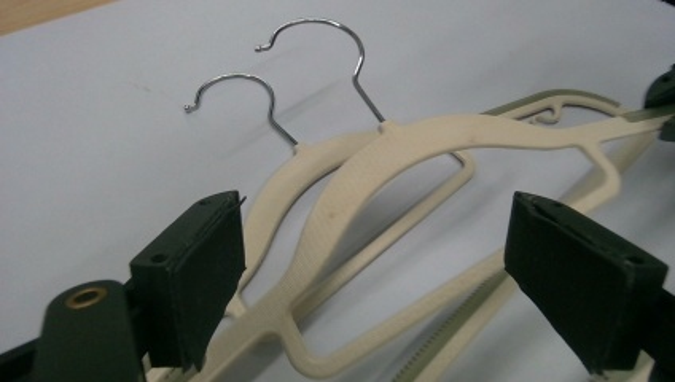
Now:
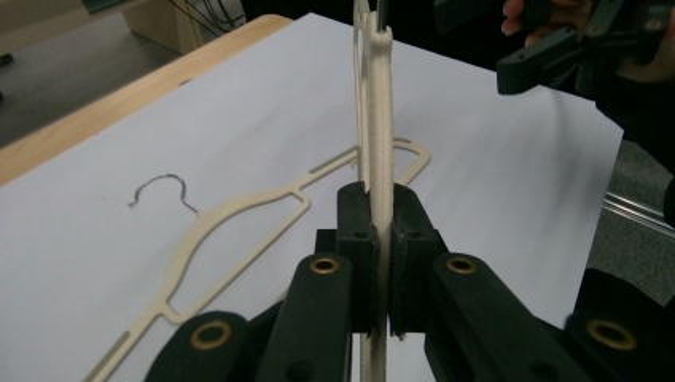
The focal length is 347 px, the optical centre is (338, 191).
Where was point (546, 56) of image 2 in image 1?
moved
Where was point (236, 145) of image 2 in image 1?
[353, 54]
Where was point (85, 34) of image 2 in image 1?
out of view
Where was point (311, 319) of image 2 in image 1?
on the gripper
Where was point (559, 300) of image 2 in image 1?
out of view
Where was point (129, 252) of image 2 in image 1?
[181, 186]
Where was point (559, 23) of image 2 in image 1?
out of view
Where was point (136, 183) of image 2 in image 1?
[199, 79]
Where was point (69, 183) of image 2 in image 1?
[98, 58]
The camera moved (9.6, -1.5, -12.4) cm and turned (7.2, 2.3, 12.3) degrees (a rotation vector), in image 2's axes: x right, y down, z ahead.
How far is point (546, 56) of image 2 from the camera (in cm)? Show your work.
Match in image 1: it moved, so can't triangulate
Depth by eye: about 18.2 cm
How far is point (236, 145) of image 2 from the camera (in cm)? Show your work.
Match in image 1: (353, 54)
Lens distortion: small
With the camera's turn undone = (353, 54) rotated by (-7.2, -2.3, -12.3) degrees = (315, 103)
Parallax in x = 315 - 236 = 79 px
Pixels from centre = 315 - 338 = -23 px
Depth = (focal length * move right - pixels from centre * move ahead) / parallax = (347 * 9.6 - (-23) * (-12.4)) / 79 = (3331.2 - 285.2) / 79 = 3046 / 79 = 38.6 cm
